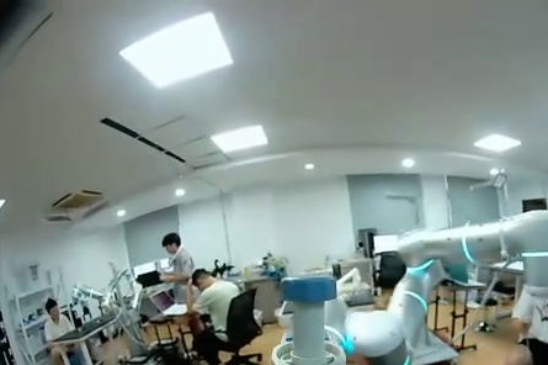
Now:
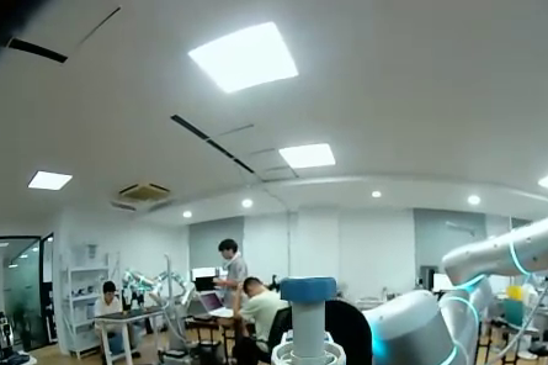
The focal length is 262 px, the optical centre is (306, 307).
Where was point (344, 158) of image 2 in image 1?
[276, 137]
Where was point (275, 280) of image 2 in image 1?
[217, 264]
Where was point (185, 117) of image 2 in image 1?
[115, 119]
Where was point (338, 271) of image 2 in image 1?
[277, 247]
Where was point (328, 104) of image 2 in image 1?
[261, 88]
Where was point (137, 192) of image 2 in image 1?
[70, 202]
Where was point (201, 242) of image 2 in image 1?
[137, 237]
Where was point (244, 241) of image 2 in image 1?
[180, 229]
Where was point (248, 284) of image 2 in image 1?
[197, 277]
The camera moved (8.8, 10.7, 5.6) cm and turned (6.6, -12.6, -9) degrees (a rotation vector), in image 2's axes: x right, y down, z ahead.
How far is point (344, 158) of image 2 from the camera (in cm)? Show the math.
In image 1: (276, 137)
Lens distortion: too large to triangulate
Depth by eye ≈ 295.2 cm
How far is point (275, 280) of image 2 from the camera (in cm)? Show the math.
In image 1: (217, 264)
Lens distortion: small
Corrected for the turn = (217, 264) rotated by (-6.6, 12.6, 9) degrees = (283, 288)
Disparity in x = 283 - 275 = 8 px, too small to triangulate
Depth by eye ≈ 489.5 cm
